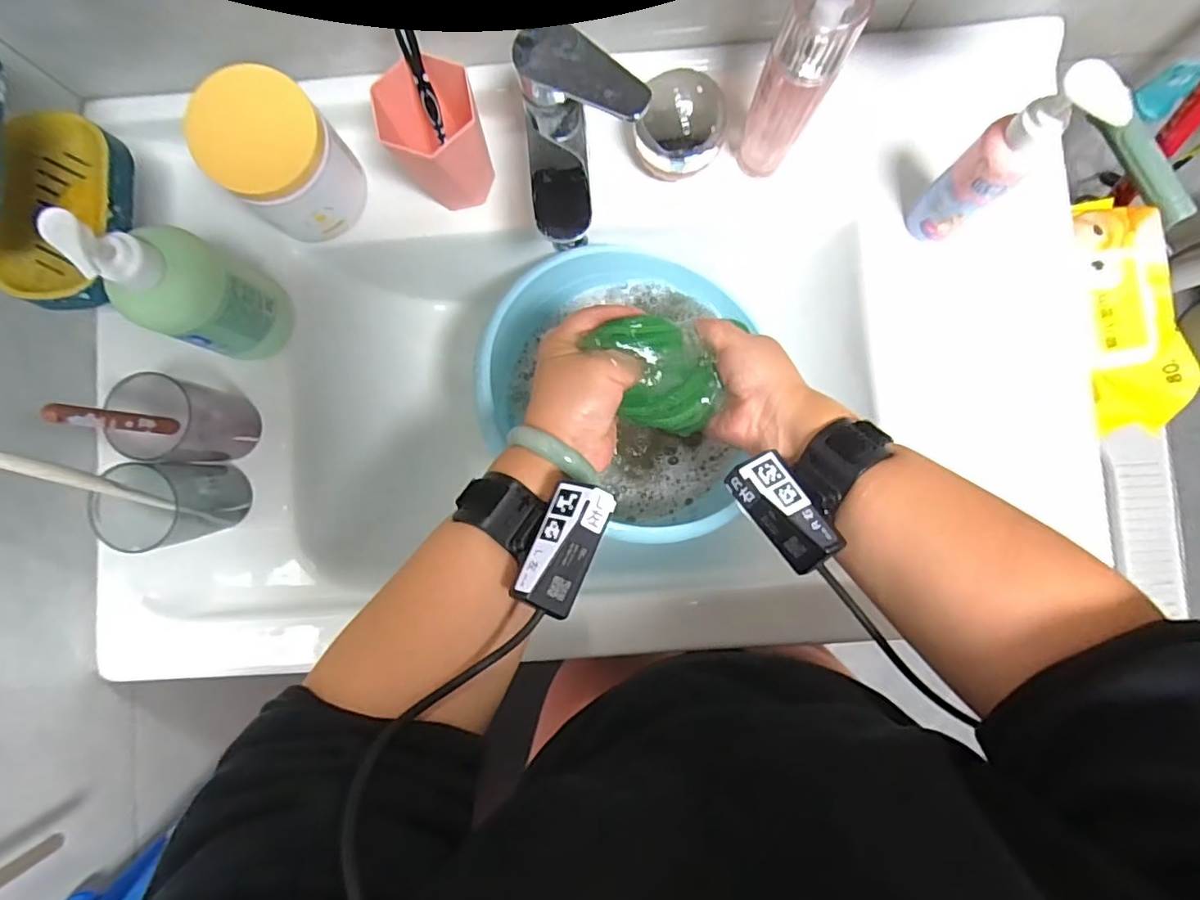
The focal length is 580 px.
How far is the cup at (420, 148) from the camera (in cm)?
44.0
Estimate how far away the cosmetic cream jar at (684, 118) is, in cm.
45.4
